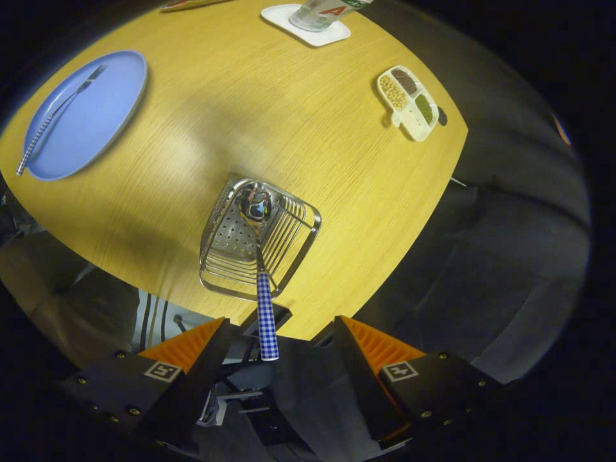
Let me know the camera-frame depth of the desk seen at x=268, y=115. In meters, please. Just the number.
0.228
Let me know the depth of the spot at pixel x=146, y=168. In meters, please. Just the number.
0.190
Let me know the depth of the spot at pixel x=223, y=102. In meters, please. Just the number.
0.197
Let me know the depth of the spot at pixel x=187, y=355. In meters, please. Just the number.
0.074
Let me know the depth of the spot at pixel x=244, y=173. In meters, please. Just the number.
0.248
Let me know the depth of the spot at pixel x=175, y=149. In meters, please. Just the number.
0.199
